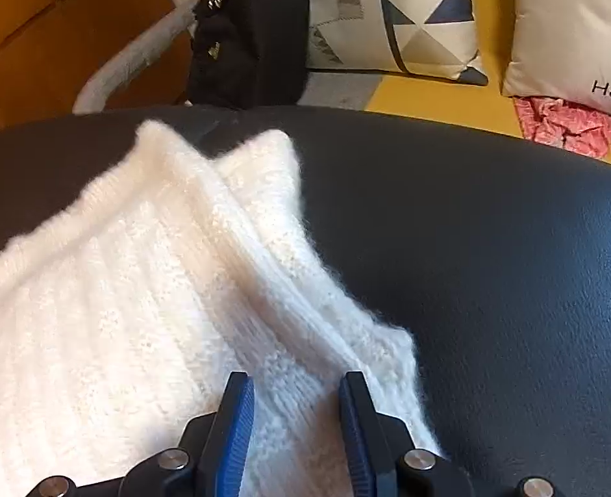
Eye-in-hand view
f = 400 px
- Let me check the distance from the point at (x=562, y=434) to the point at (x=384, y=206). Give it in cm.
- About 13 cm
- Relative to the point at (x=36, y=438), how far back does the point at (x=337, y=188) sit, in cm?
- About 9 cm
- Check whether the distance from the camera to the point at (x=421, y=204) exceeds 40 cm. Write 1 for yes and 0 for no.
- 0
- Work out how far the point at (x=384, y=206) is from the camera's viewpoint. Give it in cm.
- About 19 cm
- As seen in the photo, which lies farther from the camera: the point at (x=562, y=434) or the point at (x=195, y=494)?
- The point at (x=562, y=434)
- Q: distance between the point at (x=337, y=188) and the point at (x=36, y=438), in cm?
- About 19 cm
